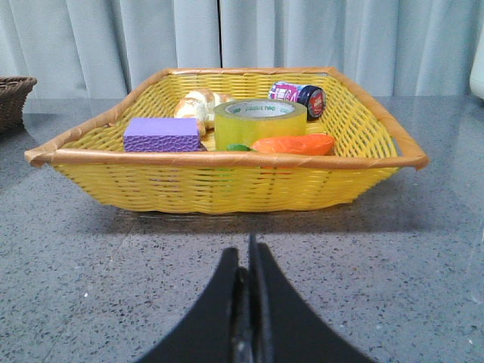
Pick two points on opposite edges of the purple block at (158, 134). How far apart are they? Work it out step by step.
Physical span: about 6.0 cm
Edges: (124, 134), (199, 134)
Span in the image = 199 - 124 = 75 px
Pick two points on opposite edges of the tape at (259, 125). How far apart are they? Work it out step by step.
Physical span: about 10.5 cm
Edges: (214, 127), (306, 114)
Span in the image = sqrt((306 - 214)^2 + (127 - 114)^2) = 93 px
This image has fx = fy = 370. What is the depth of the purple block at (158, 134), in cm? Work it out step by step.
Distance = focal length * physical span / span in the image = 370 * 6.0 / 75 = 29.6 cm
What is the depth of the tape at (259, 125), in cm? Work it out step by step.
Distance = focal length * physical span / span in the image = 370 * 10.5 / 93 = 41.8 cm
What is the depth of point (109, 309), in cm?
23.0
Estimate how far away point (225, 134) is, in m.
0.414
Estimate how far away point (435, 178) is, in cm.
38.4
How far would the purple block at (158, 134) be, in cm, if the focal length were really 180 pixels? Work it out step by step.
Distance = focal length * physical span / span in the image = 180 * 6.0 / 75 = 14.4 cm
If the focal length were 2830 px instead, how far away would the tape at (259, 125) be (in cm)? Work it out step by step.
Distance = focal length * physical span / span in the image = 2830 * 10.5 / 93 = 319.5 cm
